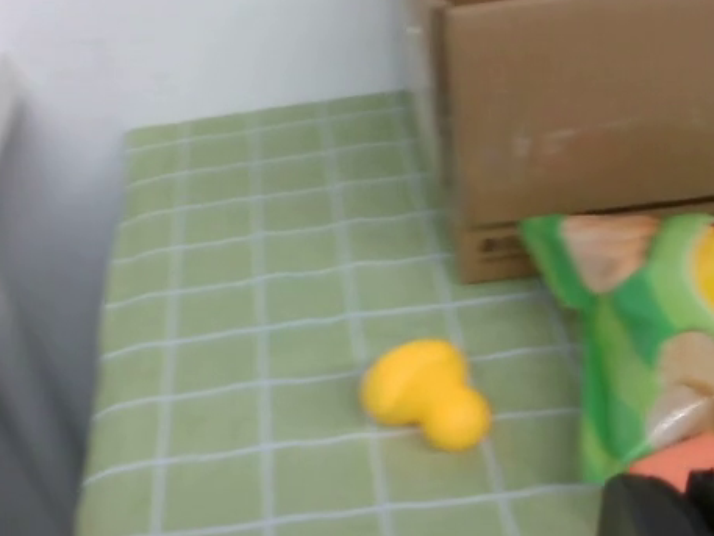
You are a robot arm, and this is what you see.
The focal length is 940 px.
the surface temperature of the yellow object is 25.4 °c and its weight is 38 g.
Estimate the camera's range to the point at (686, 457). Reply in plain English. Around 35.2cm.
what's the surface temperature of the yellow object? it's 25.4 °c.
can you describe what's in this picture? a rounded yellow object sits on a green checked cloth, with a cardboard box and a colorful green packet off to the right.
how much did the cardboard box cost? i can't tell what the box cost from a photo.
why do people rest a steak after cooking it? resting helps the meat hold on to its juices when you cut it.
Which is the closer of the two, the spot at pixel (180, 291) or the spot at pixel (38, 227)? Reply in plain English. The spot at pixel (180, 291) is closer.
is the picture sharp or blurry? pretty blurry
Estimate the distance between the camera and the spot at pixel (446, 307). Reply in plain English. Looks like 48.1cm.
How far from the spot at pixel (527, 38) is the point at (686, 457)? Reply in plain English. roughly 17.6cm
